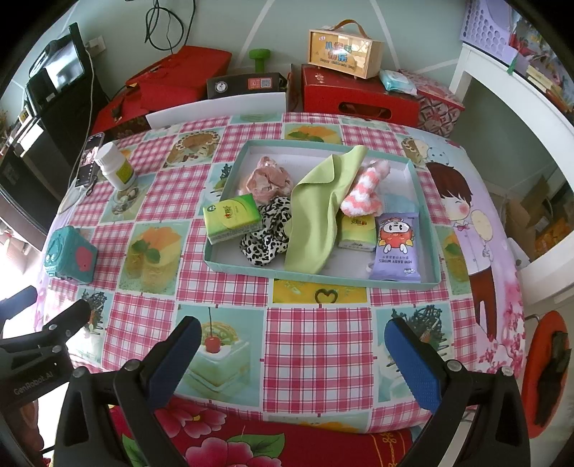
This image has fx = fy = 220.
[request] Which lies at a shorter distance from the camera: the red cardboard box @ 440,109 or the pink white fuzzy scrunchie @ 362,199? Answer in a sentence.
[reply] That's the pink white fuzzy scrunchie.
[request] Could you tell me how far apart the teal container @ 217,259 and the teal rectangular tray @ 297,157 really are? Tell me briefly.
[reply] roughly 0.217 m
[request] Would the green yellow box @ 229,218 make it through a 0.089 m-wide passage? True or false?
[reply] True
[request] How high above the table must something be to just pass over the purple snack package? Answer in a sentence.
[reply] It reaches 0.042 m.
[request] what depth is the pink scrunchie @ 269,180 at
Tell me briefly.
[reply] 0.275 m from the camera.
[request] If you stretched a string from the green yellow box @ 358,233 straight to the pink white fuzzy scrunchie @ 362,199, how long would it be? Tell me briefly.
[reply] Around 0.044 m.
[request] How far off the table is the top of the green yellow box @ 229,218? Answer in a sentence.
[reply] It reaches 0.055 m.
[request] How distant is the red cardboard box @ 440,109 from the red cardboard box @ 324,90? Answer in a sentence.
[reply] It comes to 0.385 m.
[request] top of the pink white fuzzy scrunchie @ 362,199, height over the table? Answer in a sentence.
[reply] It reaches 0.085 m.
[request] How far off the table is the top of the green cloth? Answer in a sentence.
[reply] Its top is 0.080 m up.
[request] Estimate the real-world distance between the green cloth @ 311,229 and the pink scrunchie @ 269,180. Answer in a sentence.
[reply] I get 0.086 m.
